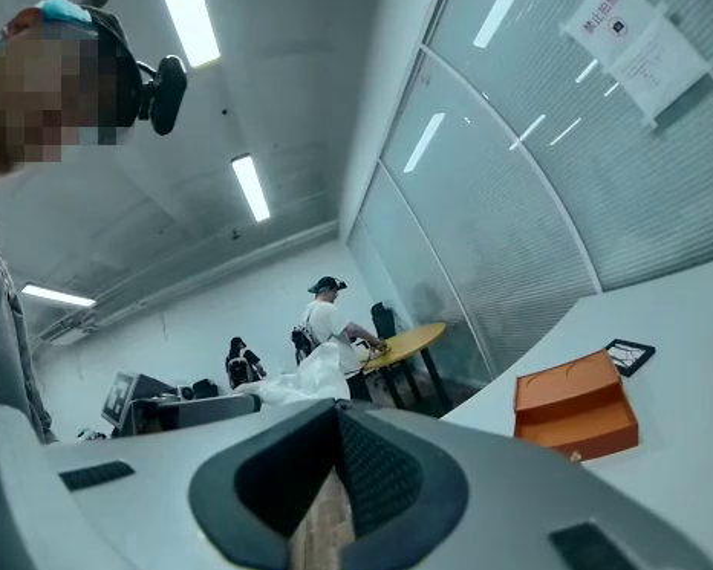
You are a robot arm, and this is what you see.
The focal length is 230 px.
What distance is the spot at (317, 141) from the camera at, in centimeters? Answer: 300.4
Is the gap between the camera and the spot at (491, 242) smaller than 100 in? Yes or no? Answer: yes
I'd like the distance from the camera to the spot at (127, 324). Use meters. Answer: 3.282
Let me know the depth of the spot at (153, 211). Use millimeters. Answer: 2632
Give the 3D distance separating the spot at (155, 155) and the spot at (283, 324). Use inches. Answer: 123.0
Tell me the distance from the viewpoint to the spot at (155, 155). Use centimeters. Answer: 193.4
